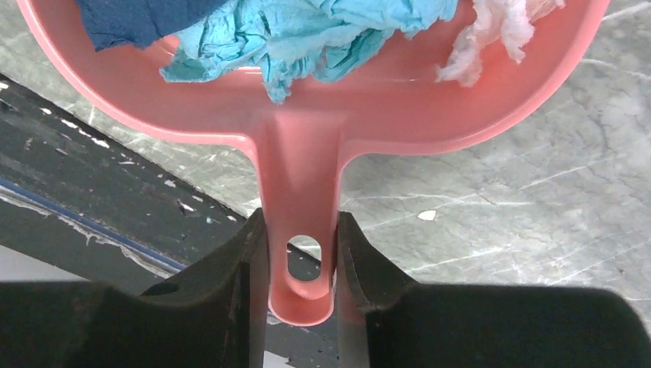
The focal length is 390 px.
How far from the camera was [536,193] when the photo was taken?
203 millimetres

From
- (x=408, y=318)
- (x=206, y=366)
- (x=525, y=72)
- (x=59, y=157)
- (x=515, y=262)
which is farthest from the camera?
(x=515, y=262)

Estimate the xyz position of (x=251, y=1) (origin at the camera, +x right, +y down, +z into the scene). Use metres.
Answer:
(-0.019, -0.047, 0.097)

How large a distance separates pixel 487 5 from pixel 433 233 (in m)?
0.14

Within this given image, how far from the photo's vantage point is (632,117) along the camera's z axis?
0.17m

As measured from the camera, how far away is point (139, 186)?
0.657ft

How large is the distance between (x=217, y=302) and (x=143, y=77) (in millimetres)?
85

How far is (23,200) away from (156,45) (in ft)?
0.47

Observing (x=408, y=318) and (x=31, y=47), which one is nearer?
(x=408, y=318)

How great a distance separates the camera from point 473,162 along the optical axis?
18.8 cm

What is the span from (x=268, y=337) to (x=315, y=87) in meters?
0.24

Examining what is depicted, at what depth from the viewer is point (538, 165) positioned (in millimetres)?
190

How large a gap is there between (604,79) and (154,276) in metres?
0.26

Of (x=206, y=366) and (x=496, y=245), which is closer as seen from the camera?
(x=206, y=366)

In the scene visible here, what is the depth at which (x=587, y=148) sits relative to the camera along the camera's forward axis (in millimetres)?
182

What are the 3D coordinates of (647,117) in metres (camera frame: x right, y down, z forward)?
(0.143, -0.030, 0.170)

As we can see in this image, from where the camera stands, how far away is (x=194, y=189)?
202 mm

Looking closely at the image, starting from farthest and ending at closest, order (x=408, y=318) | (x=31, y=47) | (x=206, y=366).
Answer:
(x=31, y=47), (x=206, y=366), (x=408, y=318)

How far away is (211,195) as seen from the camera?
0.674 ft

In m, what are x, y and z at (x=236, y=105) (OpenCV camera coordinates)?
(-0.028, -0.025, 0.122)

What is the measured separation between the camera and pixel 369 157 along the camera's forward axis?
187 millimetres

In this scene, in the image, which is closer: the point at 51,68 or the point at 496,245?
the point at 51,68
